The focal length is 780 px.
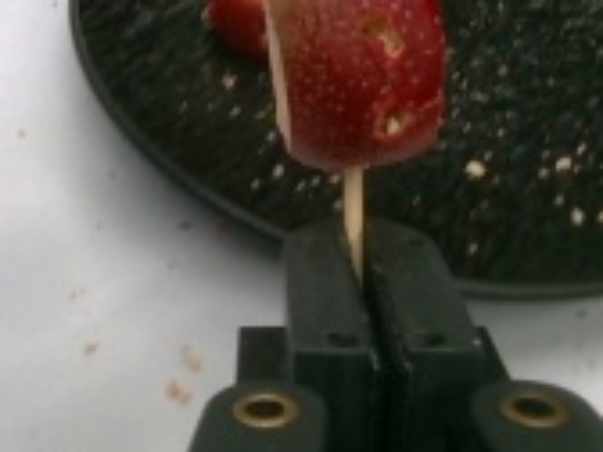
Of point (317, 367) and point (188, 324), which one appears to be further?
point (188, 324)

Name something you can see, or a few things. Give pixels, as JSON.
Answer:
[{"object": "thin wooden skewer", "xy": [349, 195]}]

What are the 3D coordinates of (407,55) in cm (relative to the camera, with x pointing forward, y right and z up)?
(8.1, 1.1, 1.8)

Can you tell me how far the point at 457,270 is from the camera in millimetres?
167

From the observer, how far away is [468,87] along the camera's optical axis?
0.23 m

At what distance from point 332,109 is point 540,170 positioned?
0.13 metres

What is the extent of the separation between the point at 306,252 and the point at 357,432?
24 millimetres

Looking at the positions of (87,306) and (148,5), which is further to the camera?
(148,5)

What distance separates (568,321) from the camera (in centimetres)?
18.8

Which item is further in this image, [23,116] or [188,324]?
[23,116]

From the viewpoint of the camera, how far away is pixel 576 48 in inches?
9.48

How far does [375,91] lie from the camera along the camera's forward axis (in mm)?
81

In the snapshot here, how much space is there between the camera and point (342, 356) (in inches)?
2.87

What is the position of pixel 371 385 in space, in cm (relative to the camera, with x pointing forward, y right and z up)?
(7.4, 0.7, -1.5)

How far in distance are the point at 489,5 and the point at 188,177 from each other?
0.13m

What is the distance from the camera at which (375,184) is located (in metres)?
0.19

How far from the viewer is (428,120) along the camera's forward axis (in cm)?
8.5

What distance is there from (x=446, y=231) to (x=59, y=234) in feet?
0.30
